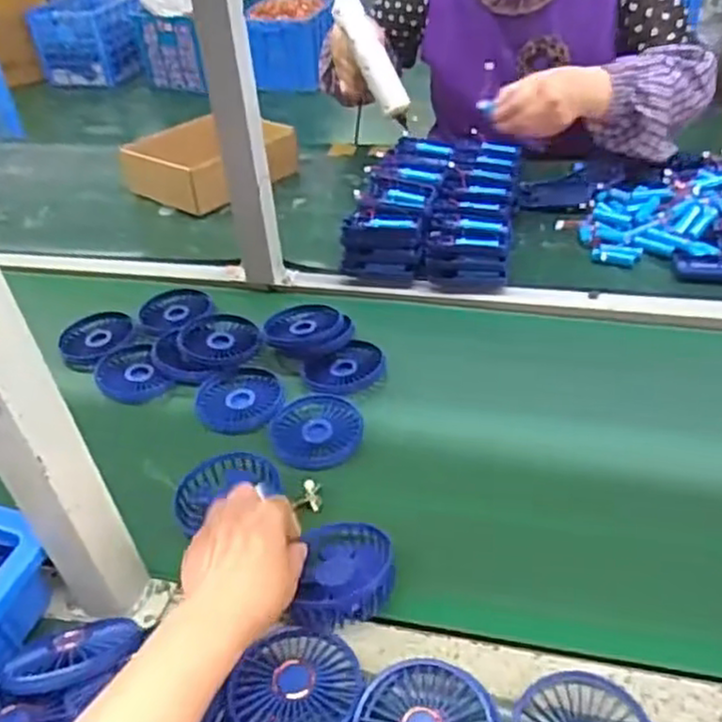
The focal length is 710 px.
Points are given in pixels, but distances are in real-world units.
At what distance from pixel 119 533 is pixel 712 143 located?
2.66m

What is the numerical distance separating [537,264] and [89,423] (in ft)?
1.72

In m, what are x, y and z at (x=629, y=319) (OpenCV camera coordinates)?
(0.291, -0.045, 0.762)

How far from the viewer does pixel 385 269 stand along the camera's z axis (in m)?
0.83

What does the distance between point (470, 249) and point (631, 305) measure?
0.19 m

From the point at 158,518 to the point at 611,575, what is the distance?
0.46 meters

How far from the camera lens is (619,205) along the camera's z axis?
2.918ft

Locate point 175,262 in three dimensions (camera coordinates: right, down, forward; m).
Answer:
(-0.223, -0.118, 0.855)

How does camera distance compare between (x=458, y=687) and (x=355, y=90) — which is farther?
(x=355, y=90)

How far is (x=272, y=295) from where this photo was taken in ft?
2.73

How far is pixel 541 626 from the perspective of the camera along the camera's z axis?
0.72 meters

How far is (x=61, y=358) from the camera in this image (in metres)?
0.78

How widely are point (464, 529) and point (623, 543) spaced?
164 mm

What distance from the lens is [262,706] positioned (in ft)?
1.53

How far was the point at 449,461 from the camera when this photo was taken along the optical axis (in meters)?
0.76

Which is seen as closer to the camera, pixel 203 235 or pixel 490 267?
pixel 490 267

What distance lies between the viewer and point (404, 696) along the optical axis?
468 mm

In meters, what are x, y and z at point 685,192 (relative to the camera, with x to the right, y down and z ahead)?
(0.403, -0.210, 0.865)

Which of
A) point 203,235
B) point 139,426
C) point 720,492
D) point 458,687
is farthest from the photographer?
point 203,235

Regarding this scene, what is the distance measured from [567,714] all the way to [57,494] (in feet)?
1.14

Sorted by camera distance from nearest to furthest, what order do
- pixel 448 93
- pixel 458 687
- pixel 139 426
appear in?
1. pixel 458 687
2. pixel 139 426
3. pixel 448 93

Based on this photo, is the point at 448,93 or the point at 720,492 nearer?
the point at 720,492

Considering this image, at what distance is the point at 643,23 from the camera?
90.8 centimetres
